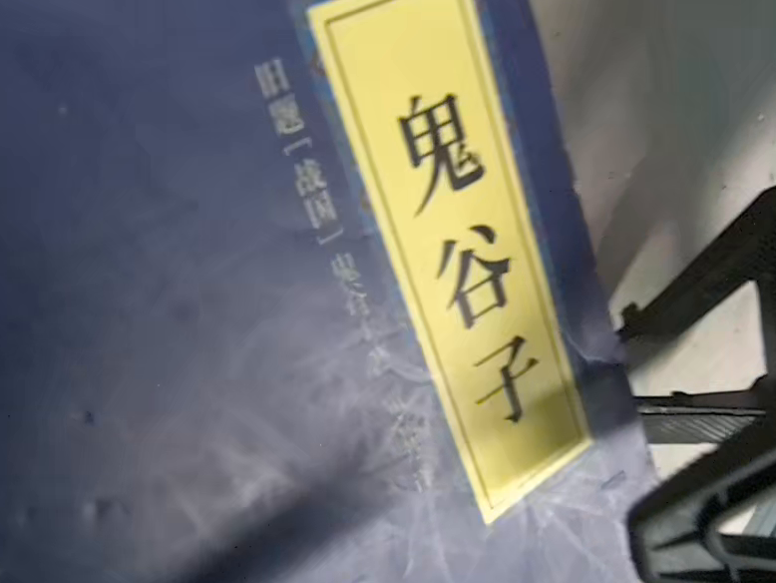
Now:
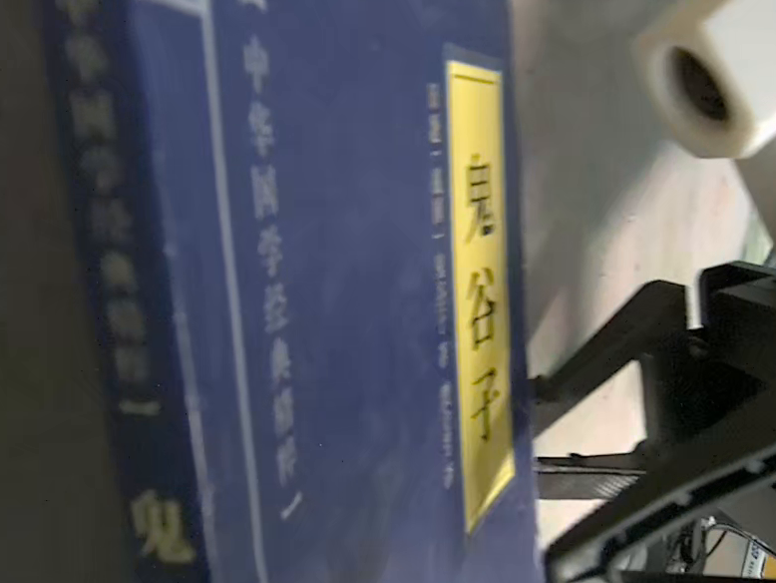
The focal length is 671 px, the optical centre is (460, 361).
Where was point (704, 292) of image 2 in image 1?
out of view
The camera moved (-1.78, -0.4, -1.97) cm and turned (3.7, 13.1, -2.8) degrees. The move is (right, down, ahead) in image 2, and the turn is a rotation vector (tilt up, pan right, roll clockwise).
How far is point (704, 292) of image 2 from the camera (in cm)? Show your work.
In image 1: out of view, so can't triangulate
Estimated depth ≈ 19.3 cm
